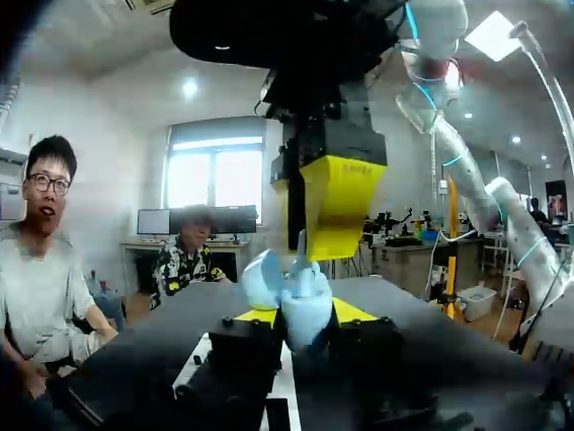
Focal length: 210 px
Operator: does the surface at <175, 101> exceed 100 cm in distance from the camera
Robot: yes
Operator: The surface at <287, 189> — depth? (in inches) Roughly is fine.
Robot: around 4 in
